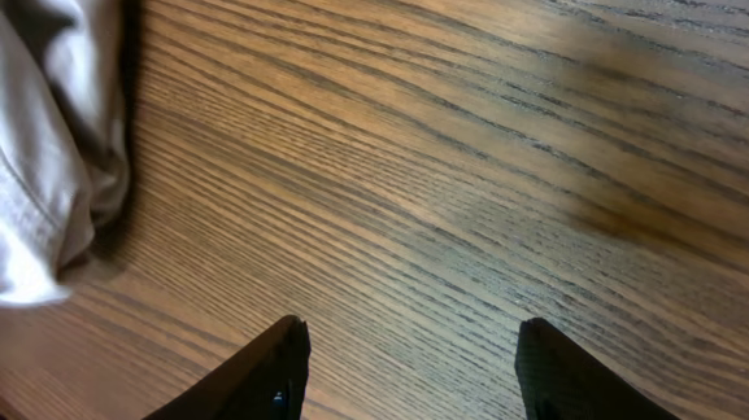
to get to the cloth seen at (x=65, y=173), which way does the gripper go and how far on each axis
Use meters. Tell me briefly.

You'd move 0.134m to the left, 0.008m up and 0.076m forward.

